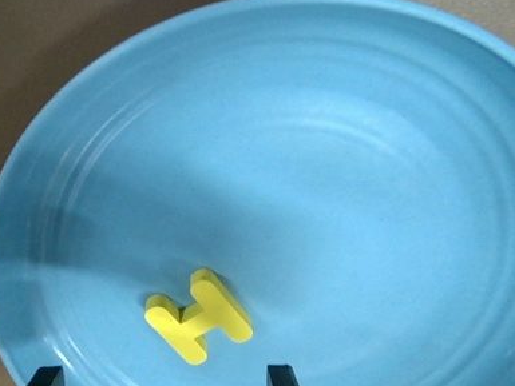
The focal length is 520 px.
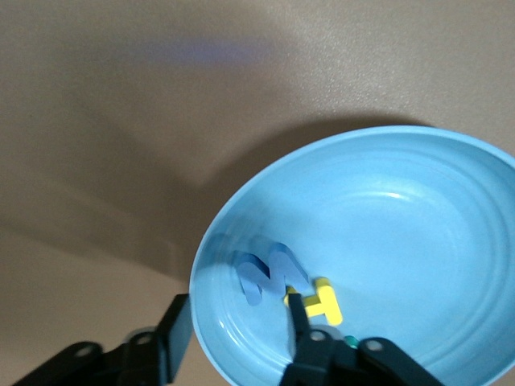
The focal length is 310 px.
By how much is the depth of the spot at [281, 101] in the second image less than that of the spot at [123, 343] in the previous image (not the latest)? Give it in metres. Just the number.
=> 0.042
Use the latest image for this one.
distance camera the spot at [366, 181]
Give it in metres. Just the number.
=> 0.162
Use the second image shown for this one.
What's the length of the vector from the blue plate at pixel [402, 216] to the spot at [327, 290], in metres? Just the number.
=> 0.059
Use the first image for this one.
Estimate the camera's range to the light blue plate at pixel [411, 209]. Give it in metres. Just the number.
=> 0.179
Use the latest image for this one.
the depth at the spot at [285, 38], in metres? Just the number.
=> 0.139
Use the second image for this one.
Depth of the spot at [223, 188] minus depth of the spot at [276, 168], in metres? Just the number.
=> 0.027
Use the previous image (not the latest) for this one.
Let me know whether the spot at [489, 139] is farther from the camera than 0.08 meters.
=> yes
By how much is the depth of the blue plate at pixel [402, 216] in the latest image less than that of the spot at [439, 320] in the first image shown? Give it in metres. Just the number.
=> 0.029
